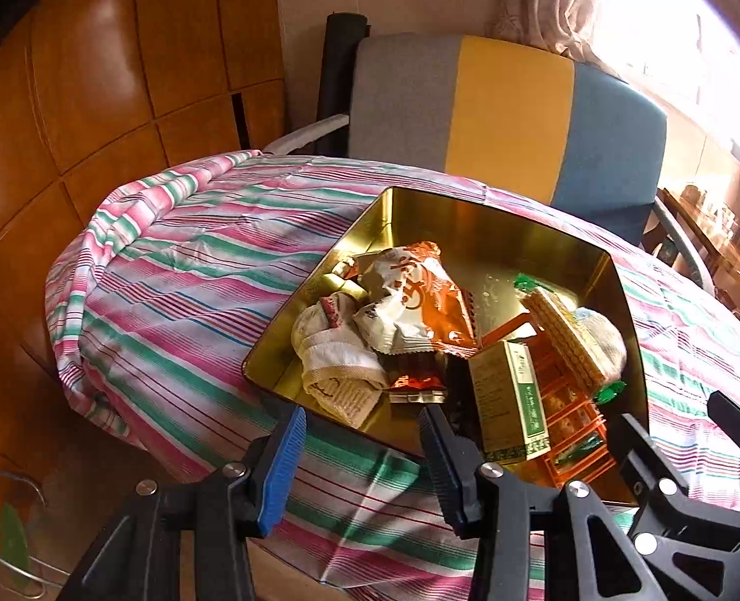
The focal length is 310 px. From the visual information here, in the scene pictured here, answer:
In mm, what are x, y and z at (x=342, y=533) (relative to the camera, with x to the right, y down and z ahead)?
(-16, 140, 145)

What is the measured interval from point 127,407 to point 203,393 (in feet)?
0.331

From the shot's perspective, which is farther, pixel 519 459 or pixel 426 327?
pixel 426 327

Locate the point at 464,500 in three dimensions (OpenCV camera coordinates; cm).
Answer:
(2.5, 5.0, 6.3)

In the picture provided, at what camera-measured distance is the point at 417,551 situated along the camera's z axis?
0.443ft

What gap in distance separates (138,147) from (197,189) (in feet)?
1.791

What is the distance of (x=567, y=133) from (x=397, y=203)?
0.798m

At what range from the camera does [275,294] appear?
0.953 ft

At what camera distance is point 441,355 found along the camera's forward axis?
0.663ft

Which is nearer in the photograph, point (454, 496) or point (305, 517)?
point (454, 496)

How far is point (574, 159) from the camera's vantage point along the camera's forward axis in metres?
0.731

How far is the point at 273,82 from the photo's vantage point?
114.8 cm

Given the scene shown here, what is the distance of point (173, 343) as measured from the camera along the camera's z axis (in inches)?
9.76

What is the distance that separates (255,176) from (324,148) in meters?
0.701

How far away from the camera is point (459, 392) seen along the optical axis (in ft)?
0.627

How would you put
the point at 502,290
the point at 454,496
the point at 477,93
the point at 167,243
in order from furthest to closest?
1. the point at 477,93
2. the point at 167,243
3. the point at 502,290
4. the point at 454,496

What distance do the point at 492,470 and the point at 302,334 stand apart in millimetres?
163

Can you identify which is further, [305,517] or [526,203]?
[526,203]

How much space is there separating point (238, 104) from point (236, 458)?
4.467ft

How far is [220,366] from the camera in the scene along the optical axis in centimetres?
23.0

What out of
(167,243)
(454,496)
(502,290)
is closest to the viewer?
(454,496)

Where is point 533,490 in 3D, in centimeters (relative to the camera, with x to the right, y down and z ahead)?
(4.7, 5.2, 6.5)

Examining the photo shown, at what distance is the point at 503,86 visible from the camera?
2.366 ft
